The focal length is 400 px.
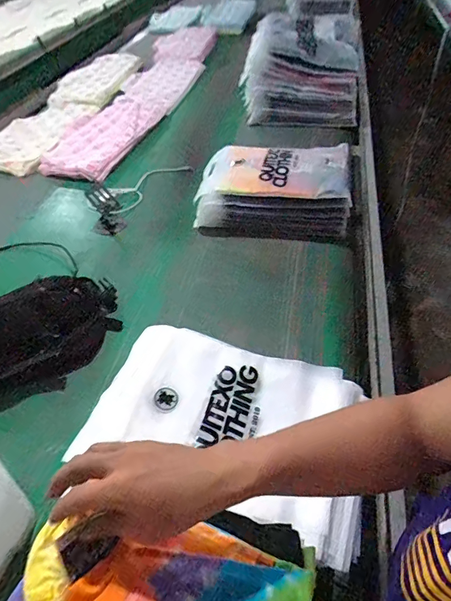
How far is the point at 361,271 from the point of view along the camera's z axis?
0.821 m

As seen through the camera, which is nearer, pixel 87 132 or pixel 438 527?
pixel 438 527

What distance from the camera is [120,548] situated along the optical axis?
1.133ft

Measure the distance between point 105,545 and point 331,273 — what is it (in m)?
0.639

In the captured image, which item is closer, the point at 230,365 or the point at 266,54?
the point at 230,365

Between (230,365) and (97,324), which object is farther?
(97,324)

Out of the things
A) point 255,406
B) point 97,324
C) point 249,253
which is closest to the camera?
point 255,406

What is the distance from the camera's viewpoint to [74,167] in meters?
1.162

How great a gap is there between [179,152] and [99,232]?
17.63 inches

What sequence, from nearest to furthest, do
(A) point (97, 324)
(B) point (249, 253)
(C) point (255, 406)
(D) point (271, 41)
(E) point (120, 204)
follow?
1. (C) point (255, 406)
2. (A) point (97, 324)
3. (B) point (249, 253)
4. (E) point (120, 204)
5. (D) point (271, 41)

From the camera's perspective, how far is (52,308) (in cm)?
75.4

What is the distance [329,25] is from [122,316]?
1241mm

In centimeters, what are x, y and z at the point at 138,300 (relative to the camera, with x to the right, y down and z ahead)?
(-18.2, -0.1, 82.8)

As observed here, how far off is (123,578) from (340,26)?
154.5 cm

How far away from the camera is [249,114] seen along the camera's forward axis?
135.1cm

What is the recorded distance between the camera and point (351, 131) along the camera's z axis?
1234 millimetres

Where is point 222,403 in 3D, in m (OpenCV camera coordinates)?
(-0.004, 0.163, 0.622)

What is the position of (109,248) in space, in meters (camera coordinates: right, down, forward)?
(-0.273, -0.123, 0.929)

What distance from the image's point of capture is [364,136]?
114.8 cm

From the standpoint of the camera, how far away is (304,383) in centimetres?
64.0

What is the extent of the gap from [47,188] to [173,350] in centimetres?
74.4

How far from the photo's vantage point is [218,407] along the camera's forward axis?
2.027 feet

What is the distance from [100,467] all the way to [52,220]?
832 mm
